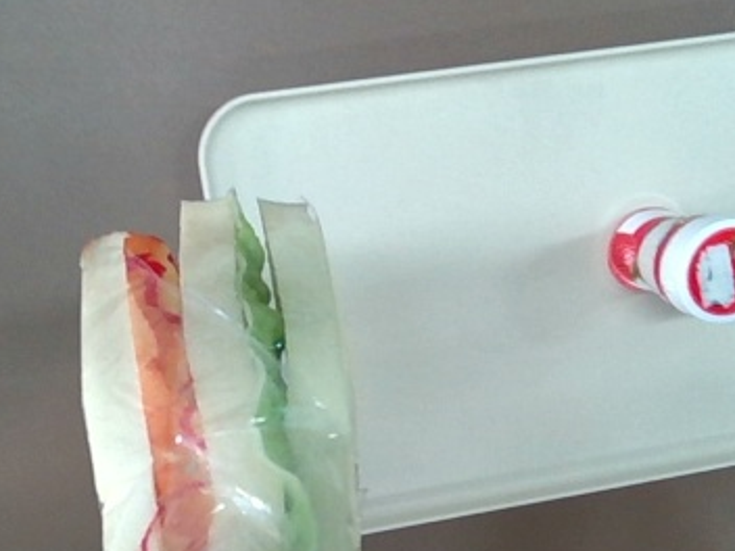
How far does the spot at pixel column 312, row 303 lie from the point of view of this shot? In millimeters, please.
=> 160
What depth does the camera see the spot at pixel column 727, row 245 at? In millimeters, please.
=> 418
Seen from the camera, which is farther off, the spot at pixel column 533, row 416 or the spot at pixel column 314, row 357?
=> spot at pixel column 533, row 416
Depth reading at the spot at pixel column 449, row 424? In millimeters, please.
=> 495
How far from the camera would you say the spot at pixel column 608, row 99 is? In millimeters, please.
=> 481
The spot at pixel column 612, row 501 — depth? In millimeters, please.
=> 529
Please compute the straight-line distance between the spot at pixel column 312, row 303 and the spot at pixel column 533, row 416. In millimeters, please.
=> 371
